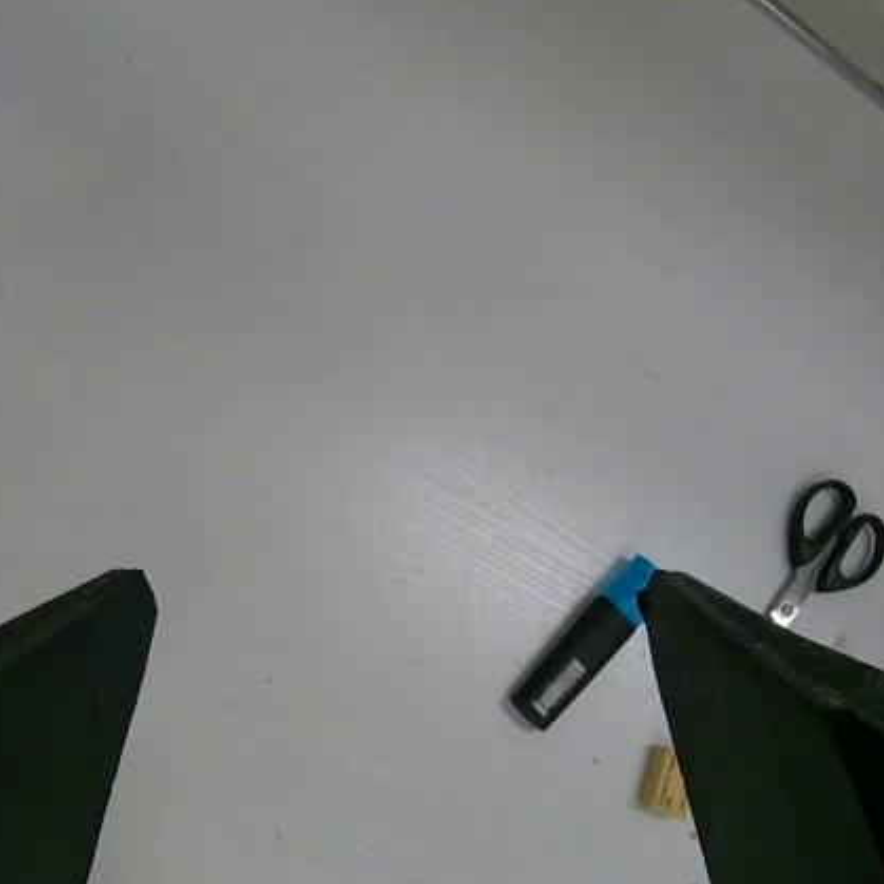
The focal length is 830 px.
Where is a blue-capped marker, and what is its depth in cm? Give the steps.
Location: (581, 644)
Opposite edges: (523, 718), (655, 567)
Size in the image = sqrt((655 - 523)**2 + (718 - 567)**2) = 201 px
Actual size ~ 10.7 cm
Distance = focal length * actual size / size in the image = 830 * 10.7 / 201 = 44.2 cm
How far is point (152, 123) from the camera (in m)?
0.408
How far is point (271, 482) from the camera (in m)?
0.399
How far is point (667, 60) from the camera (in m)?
0.511
